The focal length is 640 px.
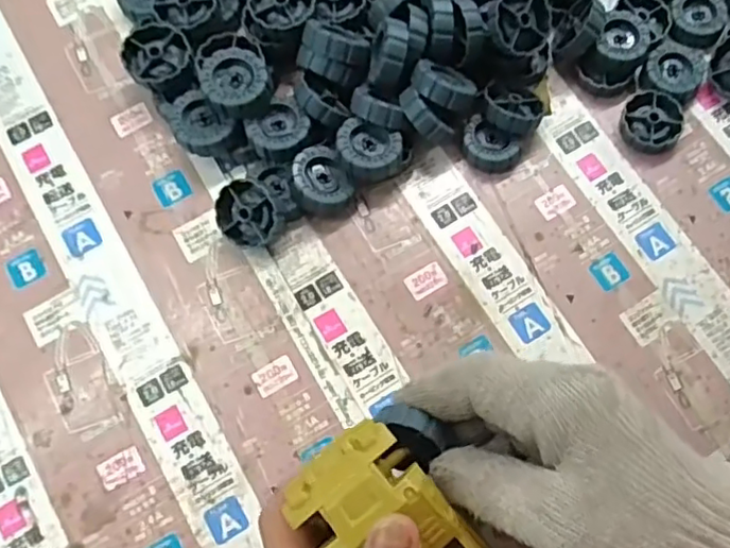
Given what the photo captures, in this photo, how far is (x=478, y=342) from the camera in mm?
367

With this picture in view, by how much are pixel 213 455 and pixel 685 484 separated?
0.819 feet

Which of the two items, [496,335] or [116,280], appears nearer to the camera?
[496,335]

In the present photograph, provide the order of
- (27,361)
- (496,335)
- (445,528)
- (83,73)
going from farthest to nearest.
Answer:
(83,73) > (27,361) > (496,335) > (445,528)

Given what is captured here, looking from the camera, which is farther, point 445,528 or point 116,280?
point 116,280

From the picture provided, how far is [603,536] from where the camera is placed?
22.7 centimetres

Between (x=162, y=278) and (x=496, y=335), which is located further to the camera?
(x=162, y=278)

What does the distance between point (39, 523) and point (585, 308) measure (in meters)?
0.33

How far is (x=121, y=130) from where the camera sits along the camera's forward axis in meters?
0.44

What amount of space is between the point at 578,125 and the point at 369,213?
0.15 metres

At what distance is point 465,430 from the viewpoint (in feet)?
0.99

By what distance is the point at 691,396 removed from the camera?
1.116 feet

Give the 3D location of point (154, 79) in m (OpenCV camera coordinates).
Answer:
(-0.120, -0.115, 0.422)

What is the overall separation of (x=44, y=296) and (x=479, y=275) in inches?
10.06

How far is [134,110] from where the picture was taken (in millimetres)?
445

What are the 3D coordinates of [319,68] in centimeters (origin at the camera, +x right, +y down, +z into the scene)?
(-2.2, -12.1, 40.0)

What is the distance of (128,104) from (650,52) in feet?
1.10

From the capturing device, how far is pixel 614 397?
9.70 inches

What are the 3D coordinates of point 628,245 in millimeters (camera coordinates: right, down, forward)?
(163, -18, 375)

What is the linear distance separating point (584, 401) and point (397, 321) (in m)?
0.15

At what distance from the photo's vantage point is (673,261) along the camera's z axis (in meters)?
0.37

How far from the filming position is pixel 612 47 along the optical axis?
0.40 m

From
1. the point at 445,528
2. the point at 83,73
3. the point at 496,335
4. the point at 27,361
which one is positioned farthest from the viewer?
the point at 83,73
